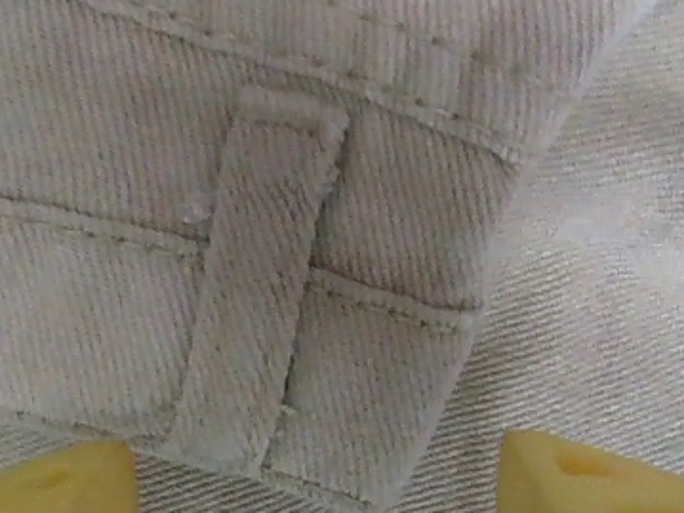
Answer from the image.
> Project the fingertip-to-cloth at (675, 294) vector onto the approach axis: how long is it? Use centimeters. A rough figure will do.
4
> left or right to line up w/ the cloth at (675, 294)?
right
